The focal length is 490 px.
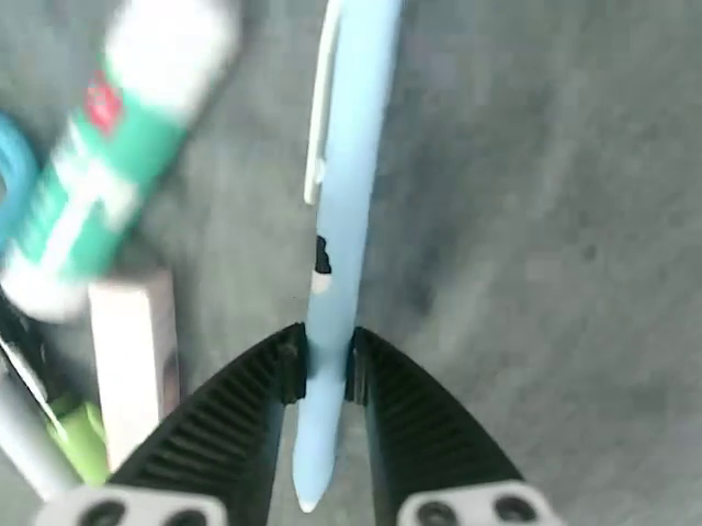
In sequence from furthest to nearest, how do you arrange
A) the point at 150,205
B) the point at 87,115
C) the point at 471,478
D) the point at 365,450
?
the point at 365,450 > the point at 150,205 > the point at 87,115 > the point at 471,478

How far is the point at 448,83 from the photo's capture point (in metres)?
0.115

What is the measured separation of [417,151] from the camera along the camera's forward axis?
0.121m

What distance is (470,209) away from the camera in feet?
0.413

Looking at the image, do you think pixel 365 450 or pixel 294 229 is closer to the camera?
pixel 294 229

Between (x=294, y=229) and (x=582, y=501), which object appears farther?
(x=582, y=501)

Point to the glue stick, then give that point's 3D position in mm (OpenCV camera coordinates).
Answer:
[110, 164], at (-56, -22, 110)

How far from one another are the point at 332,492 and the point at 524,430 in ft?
0.211

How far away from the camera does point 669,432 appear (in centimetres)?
14.9

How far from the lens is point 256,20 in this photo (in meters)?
0.111

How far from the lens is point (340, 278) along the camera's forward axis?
0.388 feet

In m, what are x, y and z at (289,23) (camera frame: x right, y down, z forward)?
(-0.016, -0.054, 0.111)

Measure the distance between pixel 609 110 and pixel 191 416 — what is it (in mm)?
113

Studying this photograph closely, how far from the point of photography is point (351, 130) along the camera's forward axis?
4.16 inches

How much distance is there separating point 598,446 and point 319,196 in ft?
0.373

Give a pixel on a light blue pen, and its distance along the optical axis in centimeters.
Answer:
(340,208), 11.2 centimeters

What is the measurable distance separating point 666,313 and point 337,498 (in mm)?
114

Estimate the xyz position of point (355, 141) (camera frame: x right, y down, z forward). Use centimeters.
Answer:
(-0.1, -2.6, 10.6)

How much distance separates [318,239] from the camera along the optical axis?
0.119 m
